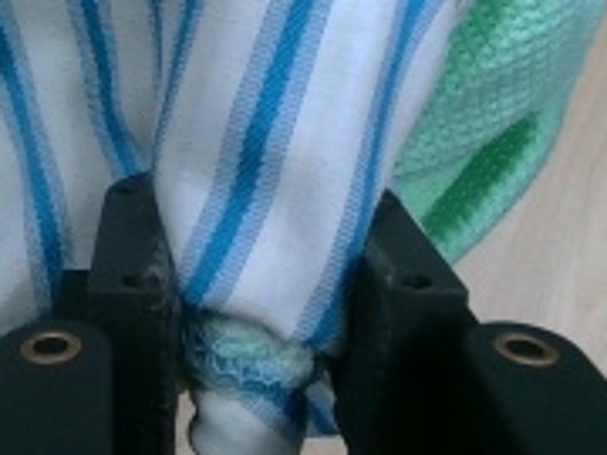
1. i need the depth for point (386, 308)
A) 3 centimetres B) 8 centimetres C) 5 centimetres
B)
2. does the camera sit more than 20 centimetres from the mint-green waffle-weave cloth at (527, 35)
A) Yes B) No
B)
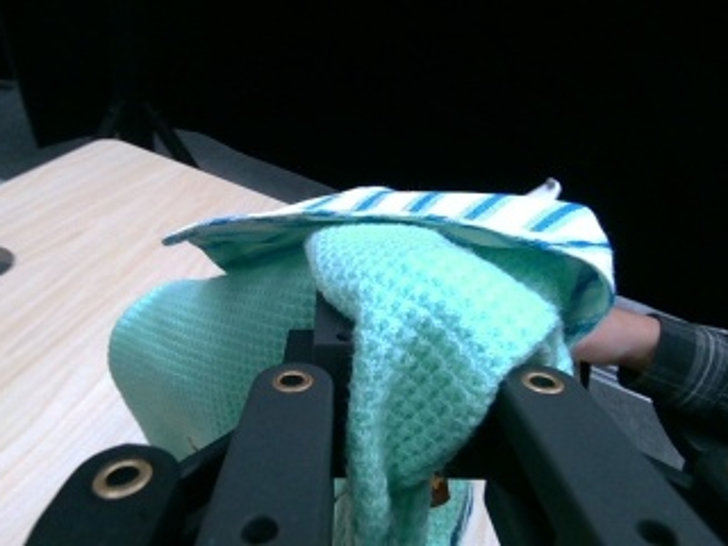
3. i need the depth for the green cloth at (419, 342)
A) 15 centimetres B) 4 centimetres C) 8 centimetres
C)
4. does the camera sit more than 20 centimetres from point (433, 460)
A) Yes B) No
B)
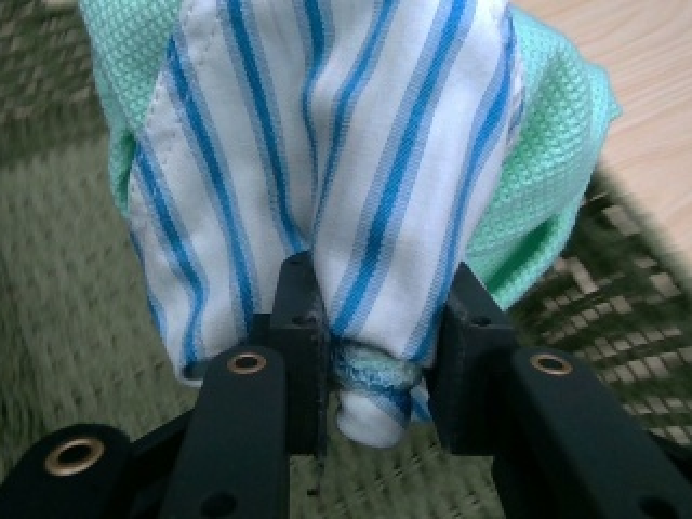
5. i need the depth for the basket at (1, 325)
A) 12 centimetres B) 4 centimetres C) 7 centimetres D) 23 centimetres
D)
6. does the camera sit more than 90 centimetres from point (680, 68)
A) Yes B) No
B)
